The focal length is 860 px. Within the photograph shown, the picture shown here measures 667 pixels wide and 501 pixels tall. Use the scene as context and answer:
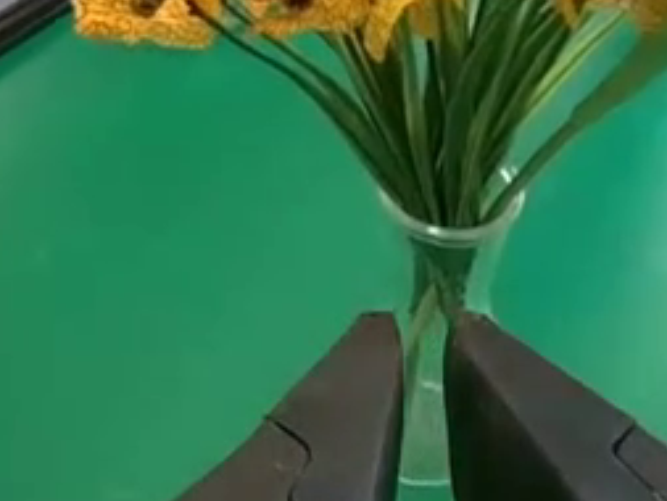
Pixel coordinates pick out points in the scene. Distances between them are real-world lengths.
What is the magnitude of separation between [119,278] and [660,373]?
26.4 cm

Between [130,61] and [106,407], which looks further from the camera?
[130,61]

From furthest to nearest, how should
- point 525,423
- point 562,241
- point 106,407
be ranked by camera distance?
point 562,241, point 106,407, point 525,423

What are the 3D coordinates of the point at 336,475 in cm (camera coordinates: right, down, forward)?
(0.0, 1.7, 6.7)

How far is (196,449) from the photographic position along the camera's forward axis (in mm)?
366

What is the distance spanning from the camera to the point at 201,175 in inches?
19.22

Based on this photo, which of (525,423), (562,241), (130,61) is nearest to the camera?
(525,423)

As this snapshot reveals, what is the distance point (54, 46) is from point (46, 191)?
0.15 m

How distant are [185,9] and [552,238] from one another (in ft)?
1.09

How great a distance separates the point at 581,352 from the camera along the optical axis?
403 millimetres

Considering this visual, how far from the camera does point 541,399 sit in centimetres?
8.0

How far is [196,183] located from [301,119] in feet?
0.27

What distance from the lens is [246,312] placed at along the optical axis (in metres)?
0.42

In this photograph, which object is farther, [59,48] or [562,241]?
[59,48]

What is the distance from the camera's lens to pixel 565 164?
0.50 metres

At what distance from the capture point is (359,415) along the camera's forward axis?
0.253ft

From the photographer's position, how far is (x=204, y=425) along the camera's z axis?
374 millimetres

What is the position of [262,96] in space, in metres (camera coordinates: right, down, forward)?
(-0.045, -0.098, 0.540)

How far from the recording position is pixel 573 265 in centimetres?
44.1

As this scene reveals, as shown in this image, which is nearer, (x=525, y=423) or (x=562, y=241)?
(x=525, y=423)

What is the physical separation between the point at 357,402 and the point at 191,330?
338mm

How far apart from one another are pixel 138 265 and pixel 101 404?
3.30 inches

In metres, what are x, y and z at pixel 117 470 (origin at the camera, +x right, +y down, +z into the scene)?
(-0.090, 0.091, 0.358)
